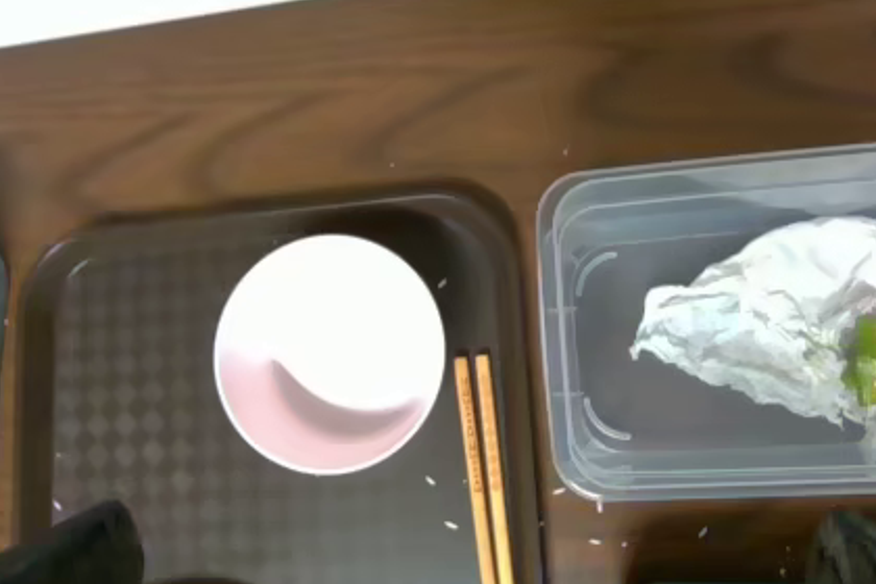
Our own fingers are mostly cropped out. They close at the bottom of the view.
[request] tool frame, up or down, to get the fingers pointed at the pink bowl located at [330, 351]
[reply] down
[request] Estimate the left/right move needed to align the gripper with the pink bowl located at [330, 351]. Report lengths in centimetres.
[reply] left by 7.7
